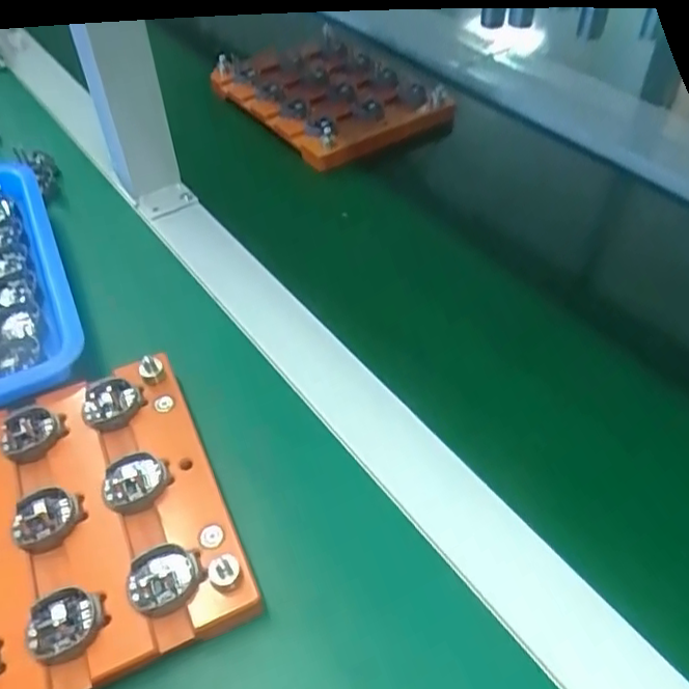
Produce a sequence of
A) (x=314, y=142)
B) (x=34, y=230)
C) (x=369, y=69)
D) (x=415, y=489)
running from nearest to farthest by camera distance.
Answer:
(x=415, y=489) < (x=34, y=230) < (x=314, y=142) < (x=369, y=69)

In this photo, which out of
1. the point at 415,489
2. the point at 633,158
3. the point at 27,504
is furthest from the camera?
the point at 633,158

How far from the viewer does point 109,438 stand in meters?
0.31

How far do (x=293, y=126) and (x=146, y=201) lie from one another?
0.509 feet

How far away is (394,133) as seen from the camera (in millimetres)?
550

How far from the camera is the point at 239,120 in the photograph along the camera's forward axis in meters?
0.56

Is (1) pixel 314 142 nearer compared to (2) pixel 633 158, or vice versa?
(1) pixel 314 142

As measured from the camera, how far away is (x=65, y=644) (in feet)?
0.80

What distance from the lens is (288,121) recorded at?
1.776ft

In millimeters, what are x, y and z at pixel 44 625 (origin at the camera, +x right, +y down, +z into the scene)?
(-118, 110, 248)

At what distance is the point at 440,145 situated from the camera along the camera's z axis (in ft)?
1.95

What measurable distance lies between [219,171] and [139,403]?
0.36 m

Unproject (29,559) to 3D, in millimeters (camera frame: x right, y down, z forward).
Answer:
(-135, 92, 271)

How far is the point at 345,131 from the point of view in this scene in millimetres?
531

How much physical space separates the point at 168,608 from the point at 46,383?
0.471ft

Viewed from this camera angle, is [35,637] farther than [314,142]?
No

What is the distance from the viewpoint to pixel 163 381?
32.9cm

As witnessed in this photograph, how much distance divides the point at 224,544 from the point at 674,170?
0.89m

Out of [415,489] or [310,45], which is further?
[310,45]

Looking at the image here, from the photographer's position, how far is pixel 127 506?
0.28 metres

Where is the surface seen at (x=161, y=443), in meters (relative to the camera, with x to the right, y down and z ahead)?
(-0.088, 0.048, 0.305)

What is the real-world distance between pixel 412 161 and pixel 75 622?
46.9 cm

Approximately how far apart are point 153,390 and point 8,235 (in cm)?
19.1
